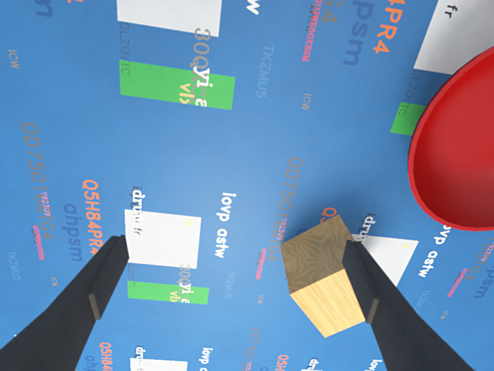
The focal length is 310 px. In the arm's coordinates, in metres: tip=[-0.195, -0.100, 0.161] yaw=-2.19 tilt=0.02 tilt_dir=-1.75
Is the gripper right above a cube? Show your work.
Cube: at (322, 276)
Where the gripper would land: (237, 172)
Gap right in the image ≈ 0.057 m
Gap up in the image ≈ -0.049 m
Image right, in the arm's axes = (cos(yaw), sin(yaw)) = (cos(-2.19), sin(-2.19)) = (-0.580, -0.814)
Image up, in the arm's axes = (-sin(yaw), cos(yaw)) = (0.814, -0.580)
Move = gap right × image right + gap up × image up = 0.057 × (-0.580, -0.814) + (-0.049) × (0.814, -0.580) = (-0.073, -0.018) m
Goal = tip + move = (-0.195, -0.100) + (-0.073, -0.018) = (-0.268, -0.118) m
Length of the move = √((-0.073)² + (-0.018)²) = 0.075 m
Lined up (within 0.02 m)? 0.075 ≥ 0.02, so no
